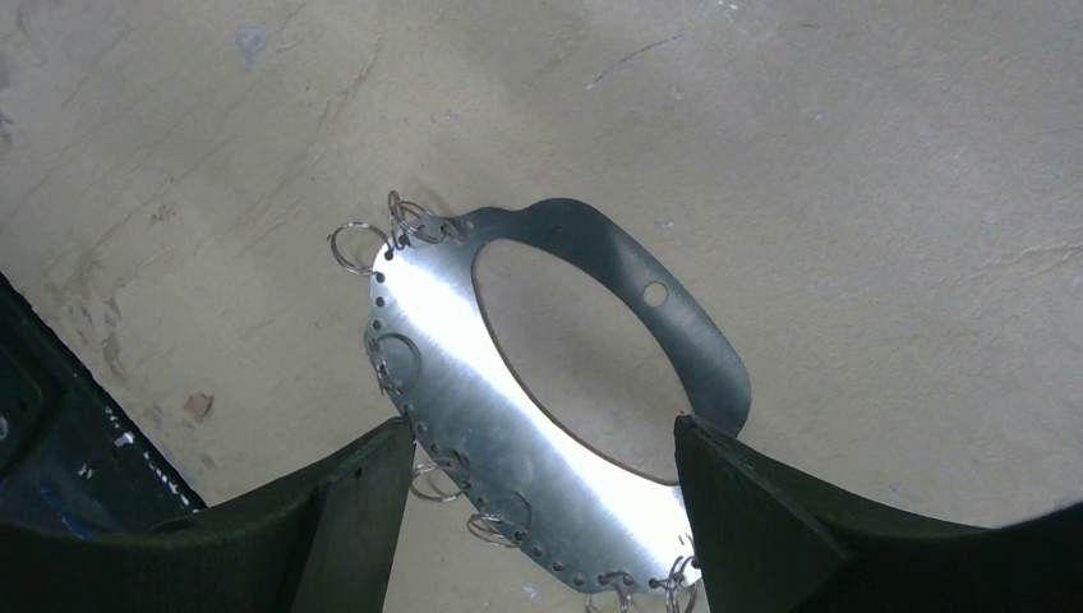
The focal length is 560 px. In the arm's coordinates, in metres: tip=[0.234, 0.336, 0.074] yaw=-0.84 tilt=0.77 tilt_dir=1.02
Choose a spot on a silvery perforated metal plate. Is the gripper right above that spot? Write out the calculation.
Silvery perforated metal plate: pixel (591, 517)
Going straight down, the gripper lands at: (589, 371)
Error right in the image ≈ 0.002 m
Error up in the image ≈ -0.057 m
Image right, in the arm's axes = (cos(yaw), sin(yaw)) = (cos(-0.84), sin(-0.84)) = (0.667, -0.745)
Image up, in the arm's axes = (-sin(yaw), cos(yaw)) = (0.745, 0.667)
Move = error right · image right + error up · image up = 0.002 · (0.667, -0.745) + (-0.057) · (0.745, 0.667) = (-0.041, -0.040) m
Goal = tip + move = (0.234, 0.336) + (-0.041, -0.040) = (0.193, 0.296) m
Distance to move = √((-0.041)² + (-0.040)²) = 0.057 m
Lined up (within 0.02 m)? 0.057 ≥ 0.02, so no
